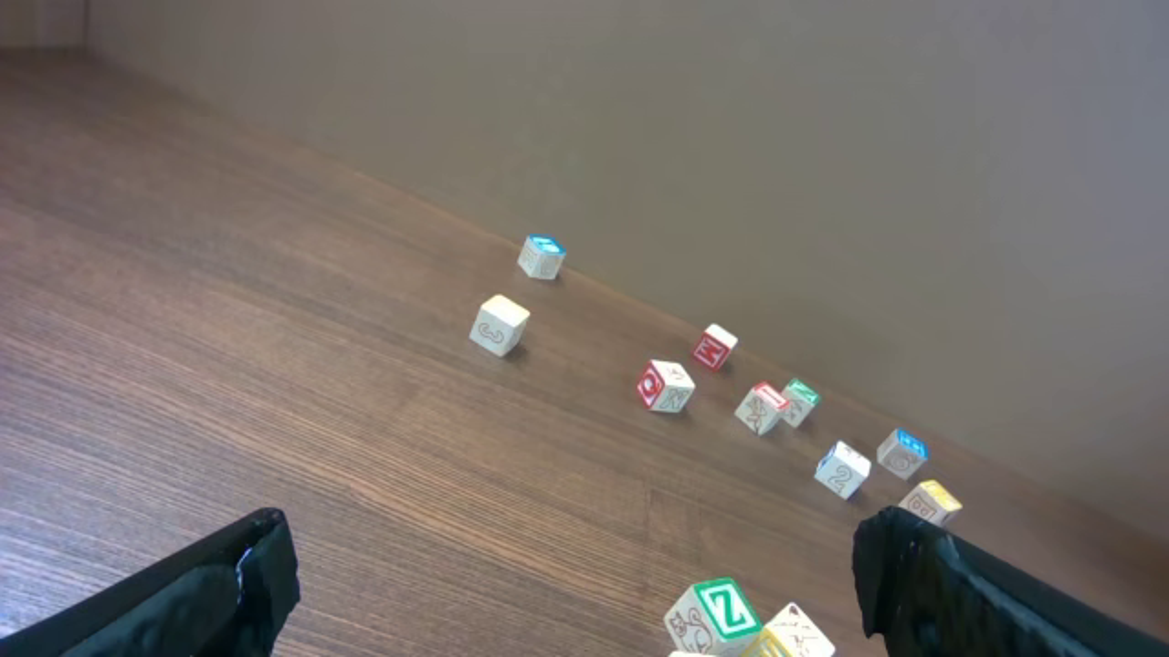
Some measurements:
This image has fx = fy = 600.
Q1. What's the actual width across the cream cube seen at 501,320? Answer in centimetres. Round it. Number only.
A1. 3

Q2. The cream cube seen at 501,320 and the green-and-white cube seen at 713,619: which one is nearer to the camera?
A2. green-and-white cube

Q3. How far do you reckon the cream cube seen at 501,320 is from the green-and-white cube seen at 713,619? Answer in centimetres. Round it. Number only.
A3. 24

